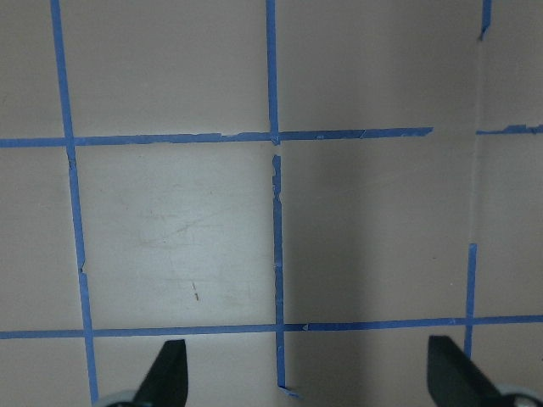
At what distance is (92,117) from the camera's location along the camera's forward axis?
456 mm

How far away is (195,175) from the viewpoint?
0.468 m

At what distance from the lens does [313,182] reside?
47.2 cm

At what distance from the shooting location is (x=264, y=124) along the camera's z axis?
18.13 inches

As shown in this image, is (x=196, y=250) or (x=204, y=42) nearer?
(x=204, y=42)

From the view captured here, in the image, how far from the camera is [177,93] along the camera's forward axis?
454mm

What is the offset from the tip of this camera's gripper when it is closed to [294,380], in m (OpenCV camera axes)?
(0.015, 0.170, 0.349)

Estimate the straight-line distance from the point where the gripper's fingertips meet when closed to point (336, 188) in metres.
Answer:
0.328

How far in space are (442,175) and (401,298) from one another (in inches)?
6.27

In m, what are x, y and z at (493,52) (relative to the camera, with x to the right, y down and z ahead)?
(0.253, -0.177, 0.452)

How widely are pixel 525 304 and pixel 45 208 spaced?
23.93 inches

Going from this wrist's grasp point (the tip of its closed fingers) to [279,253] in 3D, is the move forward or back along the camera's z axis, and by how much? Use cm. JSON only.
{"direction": "forward", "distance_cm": 32.4}

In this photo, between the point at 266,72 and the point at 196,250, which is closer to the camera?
the point at 266,72

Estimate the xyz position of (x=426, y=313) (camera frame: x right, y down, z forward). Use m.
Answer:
(0.193, 0.137, 0.499)

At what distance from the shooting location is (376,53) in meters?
0.451

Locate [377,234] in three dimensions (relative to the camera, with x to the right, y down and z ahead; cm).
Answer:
(12.7, 3.6, 48.2)

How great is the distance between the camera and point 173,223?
0.477 meters

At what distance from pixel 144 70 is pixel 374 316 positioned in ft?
1.334

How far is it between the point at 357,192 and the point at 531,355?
1.045 feet

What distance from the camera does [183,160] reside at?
1.527 feet

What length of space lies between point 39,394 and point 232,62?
0.486m

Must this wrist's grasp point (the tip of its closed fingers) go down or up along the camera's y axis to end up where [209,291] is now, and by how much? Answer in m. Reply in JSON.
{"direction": "down", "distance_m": 0.050}

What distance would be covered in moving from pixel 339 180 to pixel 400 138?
0.087 meters

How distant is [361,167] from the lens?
18.50 inches

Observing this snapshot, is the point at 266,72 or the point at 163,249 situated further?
the point at 163,249
